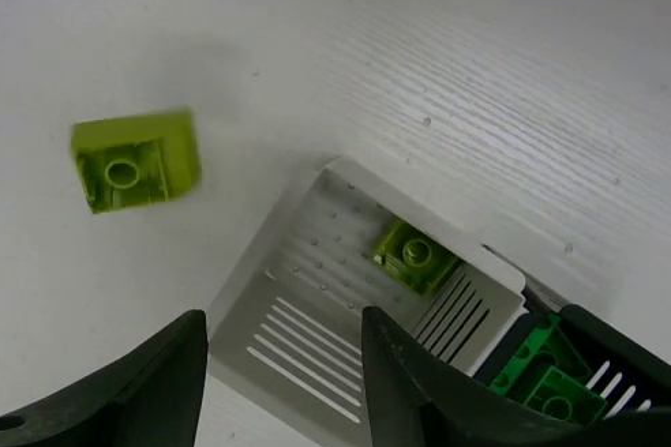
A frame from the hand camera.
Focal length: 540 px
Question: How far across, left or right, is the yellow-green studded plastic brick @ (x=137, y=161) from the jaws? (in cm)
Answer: Approximately 5.8 centimeters left.

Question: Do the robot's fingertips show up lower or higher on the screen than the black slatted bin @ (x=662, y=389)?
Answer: The robot's fingertips are higher in the camera image.

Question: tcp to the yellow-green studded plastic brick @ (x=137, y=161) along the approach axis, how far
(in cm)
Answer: Around 7.8 centimeters forward.

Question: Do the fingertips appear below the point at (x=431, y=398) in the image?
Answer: No.

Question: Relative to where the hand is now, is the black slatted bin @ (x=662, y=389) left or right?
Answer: Right.

